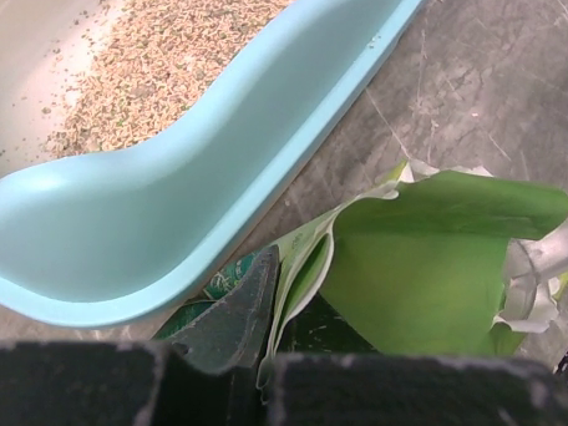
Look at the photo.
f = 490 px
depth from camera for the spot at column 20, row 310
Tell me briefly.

About 26.8 centimeters.

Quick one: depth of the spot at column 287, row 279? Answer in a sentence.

That's 11.5 centimeters.

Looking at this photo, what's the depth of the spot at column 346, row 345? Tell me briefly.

Around 7.9 centimeters.

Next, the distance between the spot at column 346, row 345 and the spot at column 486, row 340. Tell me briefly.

Straight line: 10.3 centimeters.

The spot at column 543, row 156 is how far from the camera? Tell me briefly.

Approximately 41.0 centimeters.

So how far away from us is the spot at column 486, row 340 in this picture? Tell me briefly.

Estimated at 16.2 centimeters.

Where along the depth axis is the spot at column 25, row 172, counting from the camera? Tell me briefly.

Approximately 20.4 centimeters.

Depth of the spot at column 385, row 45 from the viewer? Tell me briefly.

Around 34.1 centimeters.

